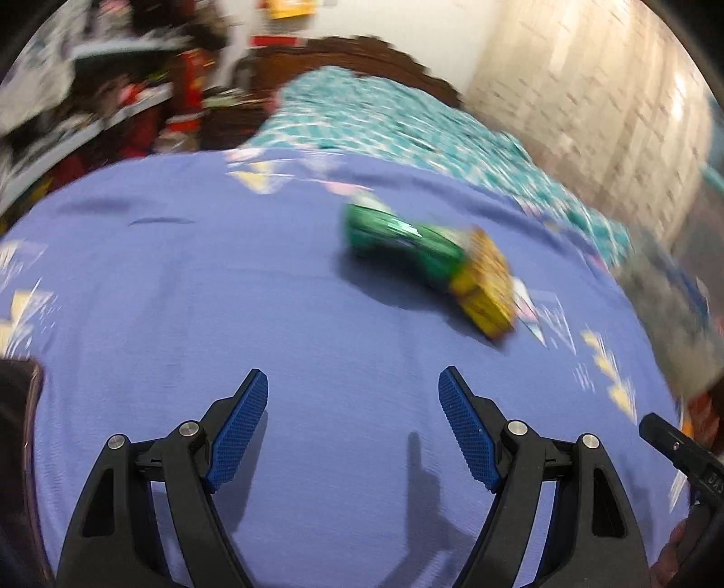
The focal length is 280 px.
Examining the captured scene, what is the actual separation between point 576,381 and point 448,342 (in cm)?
15.5

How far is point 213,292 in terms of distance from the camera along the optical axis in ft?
0.57

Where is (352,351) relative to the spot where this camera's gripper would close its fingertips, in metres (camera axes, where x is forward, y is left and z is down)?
(0.040, 0.002, -0.005)

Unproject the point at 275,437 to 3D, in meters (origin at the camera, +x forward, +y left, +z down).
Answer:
(0.122, 0.039, 0.066)

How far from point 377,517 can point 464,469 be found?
58 millimetres

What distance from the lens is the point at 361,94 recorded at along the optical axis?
139.1 cm

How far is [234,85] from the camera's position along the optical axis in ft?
4.62

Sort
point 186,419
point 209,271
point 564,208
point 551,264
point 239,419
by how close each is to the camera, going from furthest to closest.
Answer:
point 564,208 > point 551,264 > point 209,271 > point 186,419 > point 239,419

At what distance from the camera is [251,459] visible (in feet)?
0.36

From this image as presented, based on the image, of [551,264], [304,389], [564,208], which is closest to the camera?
[304,389]

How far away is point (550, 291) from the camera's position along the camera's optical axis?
308mm

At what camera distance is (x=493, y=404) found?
84 mm

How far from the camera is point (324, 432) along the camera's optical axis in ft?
0.43

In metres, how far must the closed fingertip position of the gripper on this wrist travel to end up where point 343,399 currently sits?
0.03

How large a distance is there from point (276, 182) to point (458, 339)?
0.29 m

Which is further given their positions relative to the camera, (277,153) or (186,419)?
(277,153)

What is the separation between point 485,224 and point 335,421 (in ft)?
1.28

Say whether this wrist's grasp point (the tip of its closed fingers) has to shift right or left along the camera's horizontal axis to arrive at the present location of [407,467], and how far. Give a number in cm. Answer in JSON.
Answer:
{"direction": "right", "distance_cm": 2.8}

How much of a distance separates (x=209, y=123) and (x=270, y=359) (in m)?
1.87

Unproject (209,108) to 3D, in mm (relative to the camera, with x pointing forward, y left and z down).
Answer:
(1233, 907, -1218)

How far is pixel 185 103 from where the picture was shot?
45.82 inches

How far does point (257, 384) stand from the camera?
0.338 ft

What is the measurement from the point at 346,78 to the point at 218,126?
90.7 centimetres

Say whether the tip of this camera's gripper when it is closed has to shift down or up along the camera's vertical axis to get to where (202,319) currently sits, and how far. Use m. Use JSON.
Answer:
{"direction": "up", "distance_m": 0.025}

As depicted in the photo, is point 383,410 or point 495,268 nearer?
point 383,410

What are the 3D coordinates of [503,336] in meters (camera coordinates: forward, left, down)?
(0.217, -0.130, 0.029)

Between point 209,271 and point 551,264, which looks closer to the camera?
point 209,271
